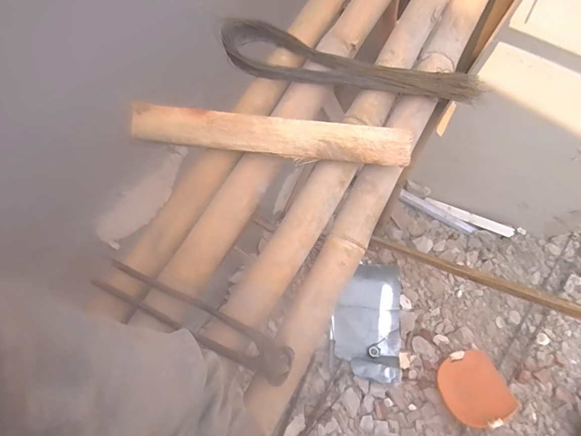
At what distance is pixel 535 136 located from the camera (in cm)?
171.3

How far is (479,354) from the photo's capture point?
2.10 meters

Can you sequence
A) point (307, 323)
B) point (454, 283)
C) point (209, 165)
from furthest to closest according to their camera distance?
point (454, 283) → point (209, 165) → point (307, 323)

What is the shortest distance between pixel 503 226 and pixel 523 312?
0.50 m

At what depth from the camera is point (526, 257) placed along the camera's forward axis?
2.21 metres

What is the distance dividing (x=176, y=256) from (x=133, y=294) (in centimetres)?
8.1

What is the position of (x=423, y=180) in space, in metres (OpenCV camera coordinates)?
(0.829, -0.233, 2.338)

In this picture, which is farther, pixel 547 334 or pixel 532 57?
pixel 547 334

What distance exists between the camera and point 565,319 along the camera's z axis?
2.01m

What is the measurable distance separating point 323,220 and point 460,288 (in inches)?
78.39

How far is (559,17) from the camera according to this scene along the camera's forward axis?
1.28 m

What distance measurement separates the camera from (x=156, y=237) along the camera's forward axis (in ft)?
1.83

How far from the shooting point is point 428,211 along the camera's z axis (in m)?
2.43

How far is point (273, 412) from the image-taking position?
1.544ft

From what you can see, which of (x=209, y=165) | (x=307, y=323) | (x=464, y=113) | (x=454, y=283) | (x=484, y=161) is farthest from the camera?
(x=454, y=283)

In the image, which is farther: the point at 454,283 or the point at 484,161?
the point at 454,283

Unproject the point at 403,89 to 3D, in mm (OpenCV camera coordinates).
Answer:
(174, -198, 576)

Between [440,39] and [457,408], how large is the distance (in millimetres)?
2053

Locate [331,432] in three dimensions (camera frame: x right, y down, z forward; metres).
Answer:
(0.230, 1.206, 2.100)

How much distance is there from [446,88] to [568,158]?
1522mm

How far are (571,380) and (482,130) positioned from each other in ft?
4.63

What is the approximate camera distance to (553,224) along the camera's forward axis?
204.2 cm

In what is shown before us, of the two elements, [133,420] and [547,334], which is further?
[547,334]
